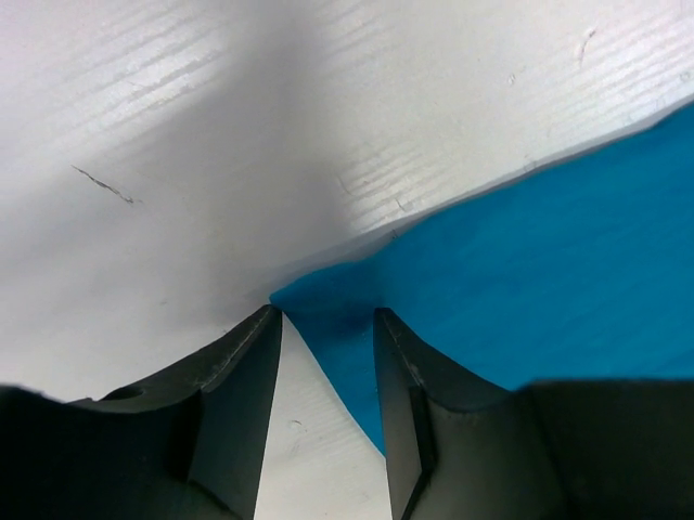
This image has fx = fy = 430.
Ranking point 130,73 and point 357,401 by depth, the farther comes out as point 357,401.
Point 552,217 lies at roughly 15.0 cm from the camera.
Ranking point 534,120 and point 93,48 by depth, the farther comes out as point 534,120.
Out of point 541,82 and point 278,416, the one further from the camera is point 278,416.
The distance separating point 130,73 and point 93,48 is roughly 1.0 cm.
